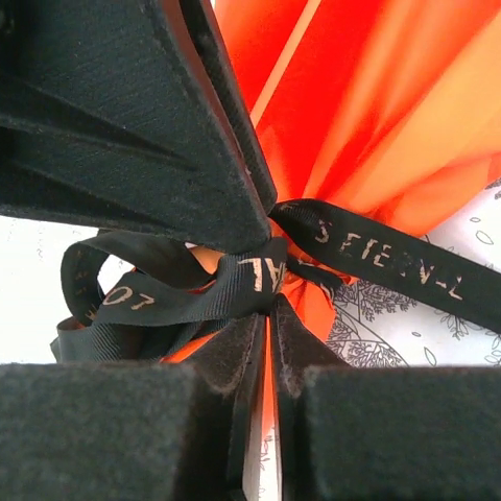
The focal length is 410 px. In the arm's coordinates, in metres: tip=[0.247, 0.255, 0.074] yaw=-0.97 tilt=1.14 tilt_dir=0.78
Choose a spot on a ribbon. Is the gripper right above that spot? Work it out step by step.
Ribbon: pixel (427, 273)
Where the gripper would land: (267, 301)
Gap right in the image ≈ 0.055 m
Gap up in the image ≈ 0.015 m
Image right, in the arm's axes = (cos(yaw), sin(yaw)) = (cos(-0.97), sin(-0.97)) = (0.565, -0.825)
Image up, in the arm's axes = (-sin(yaw), cos(yaw)) = (0.825, 0.565)
Move = gap right × image right + gap up × image up = 0.055 × (0.565, -0.825) + 0.015 × (0.825, 0.565) = (0.043, -0.037) m
New position = tip + move = (0.247, 0.255) + (0.043, -0.037) = (0.290, 0.218) m
Distance to move = √(0.043² + (-0.037)²) = 0.057 m
Lined up (within 0.02 m)? 0.057 ≥ 0.02, so no
